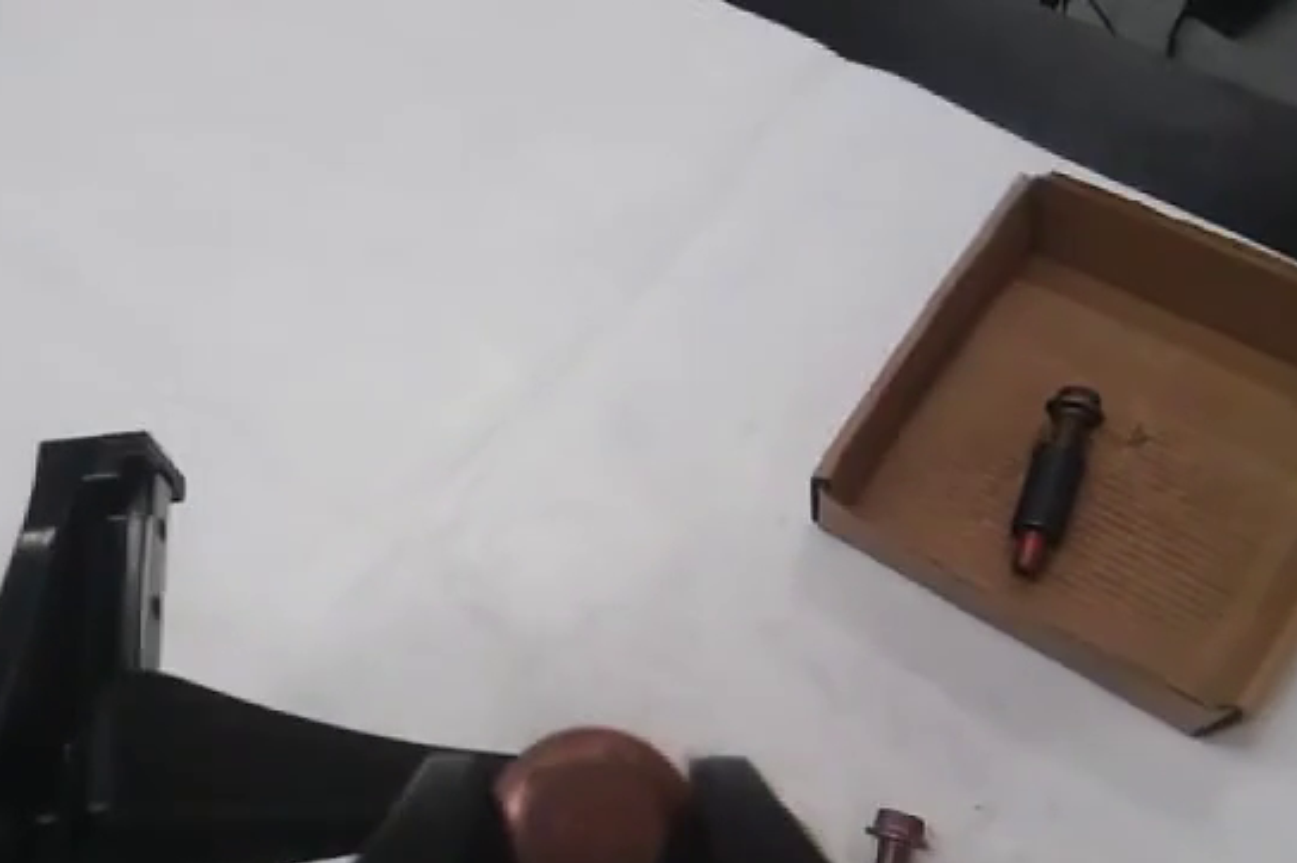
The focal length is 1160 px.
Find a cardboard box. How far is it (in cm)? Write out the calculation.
Location: (923, 356)
Edge pixels: (1016, 638), (1236, 242)
Apparent size = √((1236 − 1016)² + (638 − 242)²) = 453 px
True size ≈ 16.3 cm
Distance from the camera = focal length × true size ÷ apparent size = 1160 × 16.3 ÷ 453 = 41.7 cm
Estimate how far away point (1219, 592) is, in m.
0.409
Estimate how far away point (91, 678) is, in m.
0.190
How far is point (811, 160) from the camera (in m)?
0.505
